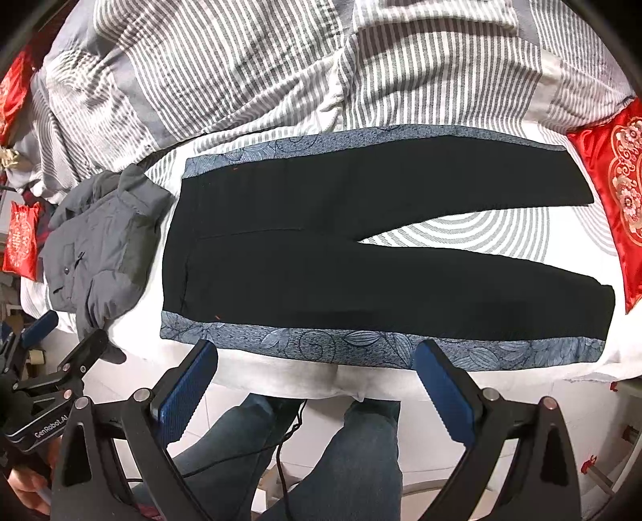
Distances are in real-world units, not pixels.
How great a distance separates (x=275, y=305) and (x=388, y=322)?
0.507 ft

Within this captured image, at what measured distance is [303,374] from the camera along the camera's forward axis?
356 millimetres

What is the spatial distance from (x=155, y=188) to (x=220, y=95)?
0.735ft

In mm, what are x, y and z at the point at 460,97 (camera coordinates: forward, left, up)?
(277, -243, 292)

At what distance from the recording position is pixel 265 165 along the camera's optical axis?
38.8 cm

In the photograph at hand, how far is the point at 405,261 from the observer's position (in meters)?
0.311

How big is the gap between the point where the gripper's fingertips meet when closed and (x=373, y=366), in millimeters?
212

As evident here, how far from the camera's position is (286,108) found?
367 mm

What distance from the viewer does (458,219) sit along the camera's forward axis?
1.006ft

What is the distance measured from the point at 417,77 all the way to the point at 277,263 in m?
0.369

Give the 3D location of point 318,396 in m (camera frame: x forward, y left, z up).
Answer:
(0.363, -0.004, -0.201)

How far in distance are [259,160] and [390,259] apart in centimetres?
27.7

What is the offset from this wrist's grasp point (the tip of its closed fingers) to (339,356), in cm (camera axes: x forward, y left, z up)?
(18.5, -3.1, -7.6)

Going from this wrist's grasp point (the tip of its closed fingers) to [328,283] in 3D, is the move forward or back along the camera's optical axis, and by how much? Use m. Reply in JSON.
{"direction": "forward", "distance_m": 0.195}

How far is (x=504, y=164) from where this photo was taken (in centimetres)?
29.2

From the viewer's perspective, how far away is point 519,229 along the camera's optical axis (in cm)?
27.8

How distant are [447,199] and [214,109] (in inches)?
17.55

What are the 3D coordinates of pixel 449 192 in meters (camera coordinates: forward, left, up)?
(0.312, -0.198, 0.119)

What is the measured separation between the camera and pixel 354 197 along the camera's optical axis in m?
0.341

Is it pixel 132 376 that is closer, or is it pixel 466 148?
pixel 466 148

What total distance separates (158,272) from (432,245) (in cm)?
49.2

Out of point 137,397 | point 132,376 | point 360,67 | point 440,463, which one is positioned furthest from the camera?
point 132,376

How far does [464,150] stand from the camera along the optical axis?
308 mm

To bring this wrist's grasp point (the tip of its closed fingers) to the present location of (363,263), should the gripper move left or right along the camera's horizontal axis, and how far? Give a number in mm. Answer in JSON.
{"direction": "right", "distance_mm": 62}

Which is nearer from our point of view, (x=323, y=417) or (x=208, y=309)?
(x=208, y=309)

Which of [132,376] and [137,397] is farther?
[132,376]

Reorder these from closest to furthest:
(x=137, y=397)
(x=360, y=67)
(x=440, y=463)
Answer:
(x=137, y=397) < (x=360, y=67) < (x=440, y=463)
